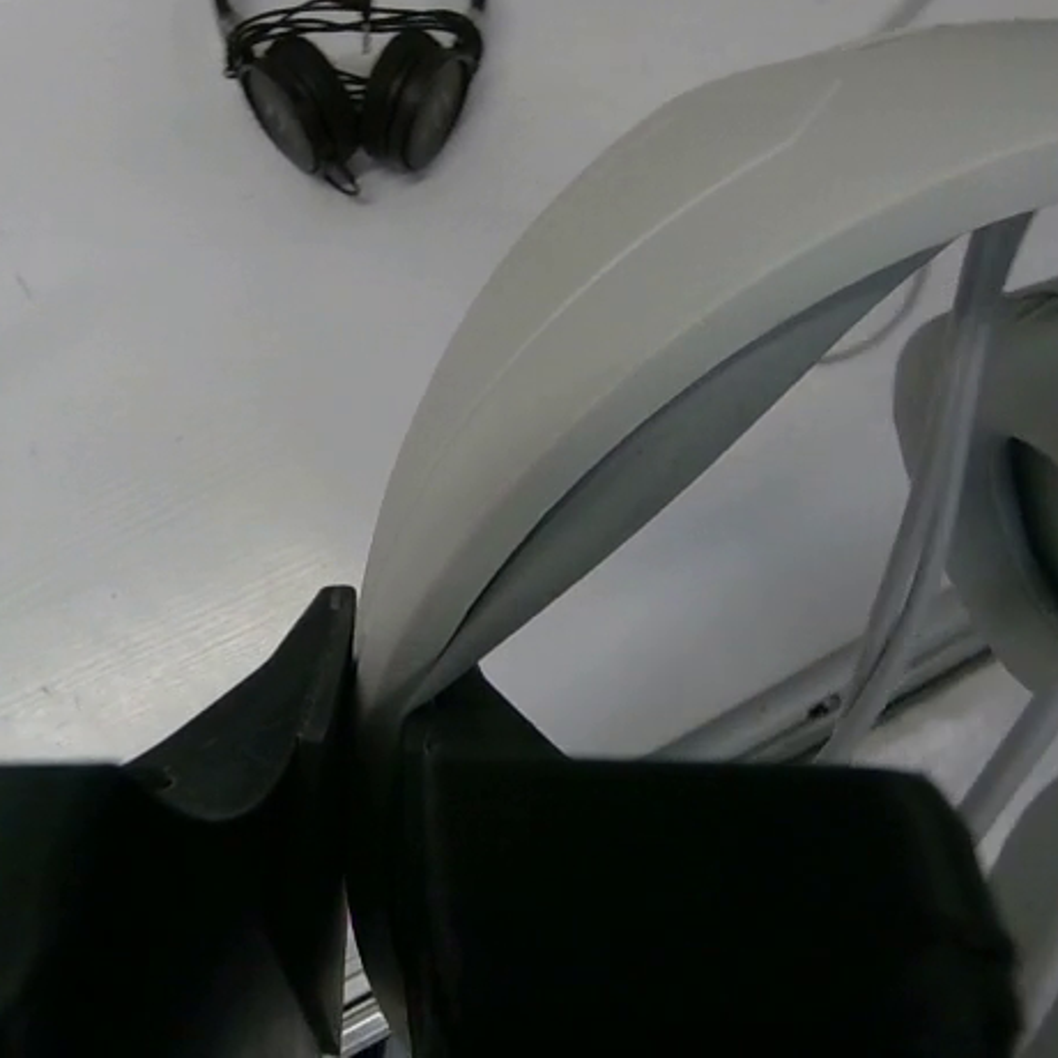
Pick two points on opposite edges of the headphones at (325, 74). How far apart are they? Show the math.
Actual span ≈ 13.1 cm
Edges: (226, 74), (472, 74)
Apparent span = 472 − 226 = 246 px
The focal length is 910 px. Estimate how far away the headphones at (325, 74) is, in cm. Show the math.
Distance = focal length × actual span ÷ apparent span = 910 × 13.1 ÷ 246 = 48.5 cm
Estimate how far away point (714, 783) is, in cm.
3.3
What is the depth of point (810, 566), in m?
0.49
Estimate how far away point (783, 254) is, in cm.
7.7
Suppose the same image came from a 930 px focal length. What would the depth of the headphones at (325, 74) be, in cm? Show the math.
Distance = focal length × actual span ÷ apparent span = 930 × 13.1 ÷ 246 = 49.5 cm
